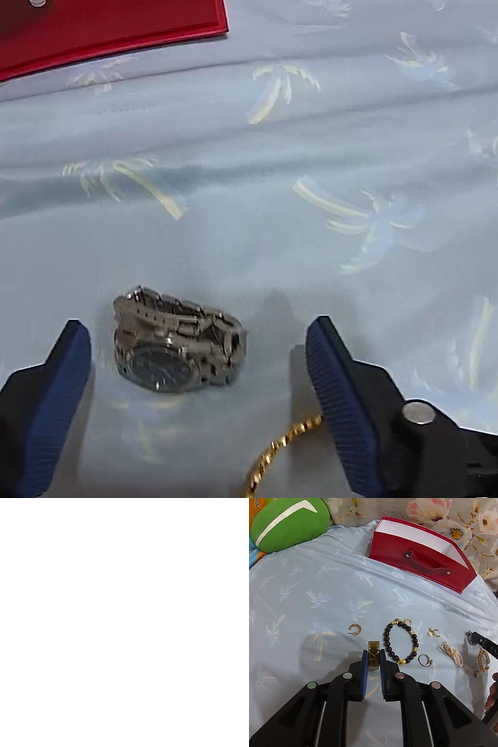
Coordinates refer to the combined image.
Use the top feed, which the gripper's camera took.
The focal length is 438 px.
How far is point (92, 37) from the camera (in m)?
0.232
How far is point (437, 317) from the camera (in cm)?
13.0
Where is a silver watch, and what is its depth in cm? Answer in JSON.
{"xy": [180, 348], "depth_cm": 12.2}
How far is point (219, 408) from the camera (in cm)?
12.5
